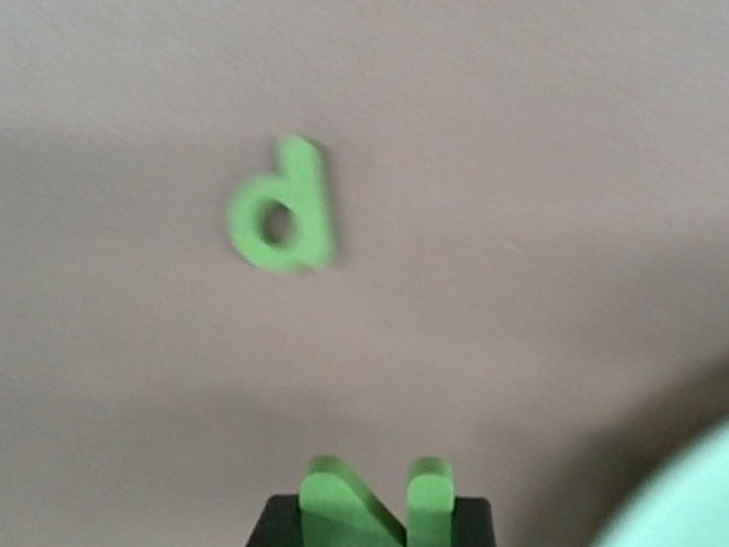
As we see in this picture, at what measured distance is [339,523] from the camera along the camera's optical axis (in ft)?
0.486

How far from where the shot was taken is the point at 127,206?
8.23 inches

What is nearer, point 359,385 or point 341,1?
point 341,1

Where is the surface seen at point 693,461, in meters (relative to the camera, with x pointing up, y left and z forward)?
(-0.045, -0.079, 0.181)

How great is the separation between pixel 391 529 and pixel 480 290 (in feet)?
0.252

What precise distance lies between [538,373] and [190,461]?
10.0cm

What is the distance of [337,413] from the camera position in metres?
0.216

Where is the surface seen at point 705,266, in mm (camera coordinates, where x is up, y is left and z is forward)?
(2, -90, 198)

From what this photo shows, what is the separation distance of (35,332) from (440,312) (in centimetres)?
11.0

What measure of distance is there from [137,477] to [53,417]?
1.13 inches

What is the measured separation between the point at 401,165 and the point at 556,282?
5.1 cm

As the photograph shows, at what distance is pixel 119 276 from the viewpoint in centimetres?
21.3

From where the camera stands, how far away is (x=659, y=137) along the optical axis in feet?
0.632

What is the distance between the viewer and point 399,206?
0.202 metres

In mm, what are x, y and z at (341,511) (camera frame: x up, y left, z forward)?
(-45, 4, 147)

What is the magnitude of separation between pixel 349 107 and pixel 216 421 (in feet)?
0.306

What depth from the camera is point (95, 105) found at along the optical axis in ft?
0.670

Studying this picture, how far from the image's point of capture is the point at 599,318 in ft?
0.669

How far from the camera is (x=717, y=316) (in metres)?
0.201

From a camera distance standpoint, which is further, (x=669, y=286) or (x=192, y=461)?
(x=192, y=461)

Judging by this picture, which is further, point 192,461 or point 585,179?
point 192,461
